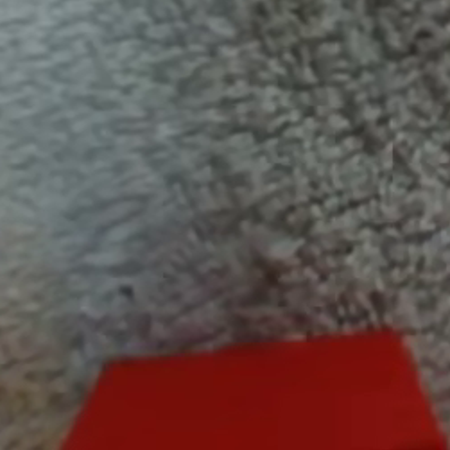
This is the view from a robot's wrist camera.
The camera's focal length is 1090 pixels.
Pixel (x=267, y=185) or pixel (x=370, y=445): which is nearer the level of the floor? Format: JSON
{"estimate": "pixel (x=267, y=185)"}
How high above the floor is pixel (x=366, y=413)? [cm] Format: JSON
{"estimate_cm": 2.8}
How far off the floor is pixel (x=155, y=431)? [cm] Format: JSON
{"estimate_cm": 2.7}
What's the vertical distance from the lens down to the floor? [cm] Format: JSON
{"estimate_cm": 13.7}
